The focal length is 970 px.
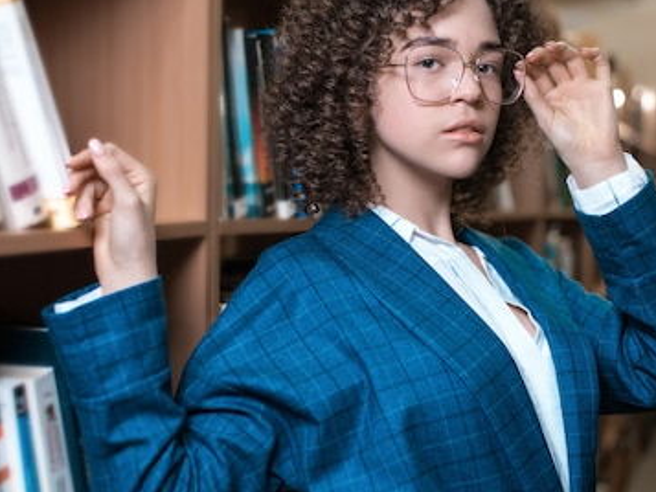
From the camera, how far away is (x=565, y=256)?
283 centimetres

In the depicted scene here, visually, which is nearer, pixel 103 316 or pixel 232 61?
pixel 103 316

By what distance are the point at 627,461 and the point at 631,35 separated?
3007 mm

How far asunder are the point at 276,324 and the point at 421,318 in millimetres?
141

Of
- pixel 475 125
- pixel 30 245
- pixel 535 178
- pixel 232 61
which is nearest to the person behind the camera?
pixel 30 245

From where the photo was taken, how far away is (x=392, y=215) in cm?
107

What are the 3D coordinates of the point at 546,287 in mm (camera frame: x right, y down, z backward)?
(268, 51, -1174)

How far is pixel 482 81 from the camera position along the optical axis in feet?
3.38

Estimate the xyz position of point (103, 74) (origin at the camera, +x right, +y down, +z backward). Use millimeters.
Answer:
(-244, -188, -1102)

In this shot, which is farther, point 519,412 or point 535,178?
point 535,178

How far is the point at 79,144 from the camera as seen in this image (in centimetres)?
112

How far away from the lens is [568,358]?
3.34ft

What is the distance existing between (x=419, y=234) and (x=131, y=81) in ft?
1.16

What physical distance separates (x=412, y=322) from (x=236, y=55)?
0.44 metres

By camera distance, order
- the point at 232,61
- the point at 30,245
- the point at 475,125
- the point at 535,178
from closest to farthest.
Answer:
the point at 30,245 < the point at 475,125 < the point at 232,61 < the point at 535,178

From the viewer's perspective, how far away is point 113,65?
110 cm

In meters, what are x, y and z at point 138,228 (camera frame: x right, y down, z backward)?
(-0.16, -0.01, -0.85)

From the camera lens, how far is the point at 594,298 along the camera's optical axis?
119 centimetres

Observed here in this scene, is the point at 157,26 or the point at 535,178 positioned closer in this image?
the point at 157,26

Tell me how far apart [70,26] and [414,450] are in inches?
23.7

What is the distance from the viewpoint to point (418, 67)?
1.01 m

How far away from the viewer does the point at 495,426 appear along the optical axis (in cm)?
91

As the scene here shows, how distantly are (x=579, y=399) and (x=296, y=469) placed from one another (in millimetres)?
313
